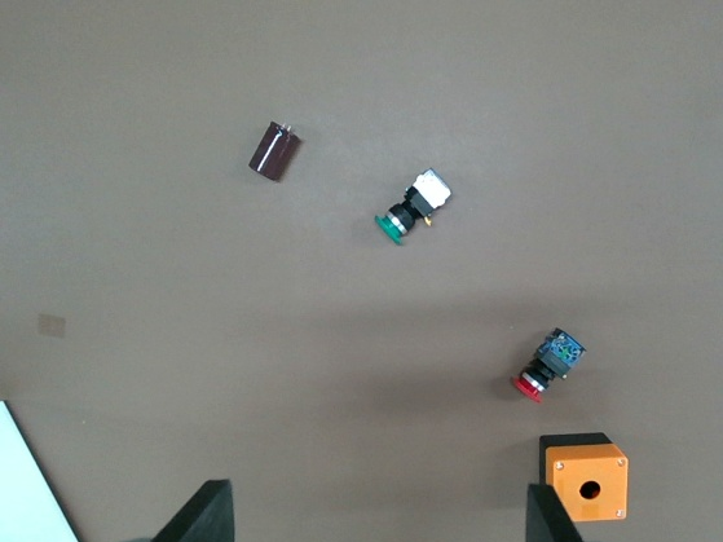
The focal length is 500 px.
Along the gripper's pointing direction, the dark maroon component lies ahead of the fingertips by 14 inches.
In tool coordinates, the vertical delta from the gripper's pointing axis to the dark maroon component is 7 inches up.
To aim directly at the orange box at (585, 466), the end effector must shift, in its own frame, down.
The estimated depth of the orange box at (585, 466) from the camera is 20 inches.
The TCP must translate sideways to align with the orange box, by 7 inches to the right.
